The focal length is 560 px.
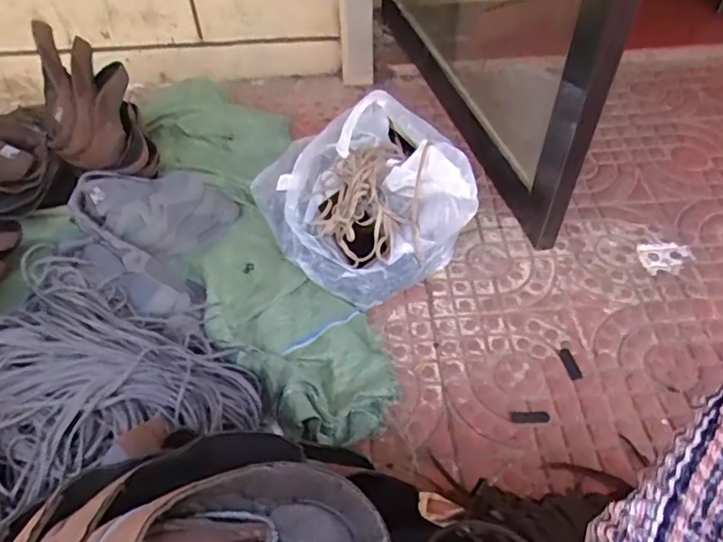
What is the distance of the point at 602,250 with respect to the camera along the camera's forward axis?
1.116 m

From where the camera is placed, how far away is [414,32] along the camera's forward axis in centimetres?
143.5

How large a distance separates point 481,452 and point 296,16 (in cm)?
107.7

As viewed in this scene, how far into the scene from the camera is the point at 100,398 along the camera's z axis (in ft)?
2.484

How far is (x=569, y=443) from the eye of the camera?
0.852 meters

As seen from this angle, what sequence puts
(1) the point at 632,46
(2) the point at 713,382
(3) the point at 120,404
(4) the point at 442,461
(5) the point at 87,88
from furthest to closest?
(1) the point at 632,46, (5) the point at 87,88, (2) the point at 713,382, (4) the point at 442,461, (3) the point at 120,404

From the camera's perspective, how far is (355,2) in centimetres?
131.7

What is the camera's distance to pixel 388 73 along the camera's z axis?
1.458 metres

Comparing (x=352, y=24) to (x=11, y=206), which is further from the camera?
(x=352, y=24)

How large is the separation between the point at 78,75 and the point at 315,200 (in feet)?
1.602

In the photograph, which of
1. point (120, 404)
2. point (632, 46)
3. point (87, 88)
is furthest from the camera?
point (632, 46)

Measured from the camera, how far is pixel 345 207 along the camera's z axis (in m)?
1.010

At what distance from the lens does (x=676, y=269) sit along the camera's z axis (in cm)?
108.8

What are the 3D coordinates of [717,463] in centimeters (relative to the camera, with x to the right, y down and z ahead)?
(18.3, 9.9, 28.6)

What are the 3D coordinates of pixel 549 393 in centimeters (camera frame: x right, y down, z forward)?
(30.4, 19.9, 90.3)

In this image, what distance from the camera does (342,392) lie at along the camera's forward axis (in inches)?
35.12

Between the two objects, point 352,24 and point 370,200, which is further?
point 352,24

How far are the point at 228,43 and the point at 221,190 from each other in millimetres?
460

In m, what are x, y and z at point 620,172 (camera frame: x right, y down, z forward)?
(0.610, -0.232, 1.313)

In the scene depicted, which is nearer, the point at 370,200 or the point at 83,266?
the point at 83,266

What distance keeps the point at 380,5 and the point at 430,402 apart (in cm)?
114.3

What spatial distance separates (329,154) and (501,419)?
0.606 meters

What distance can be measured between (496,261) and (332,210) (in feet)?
1.097
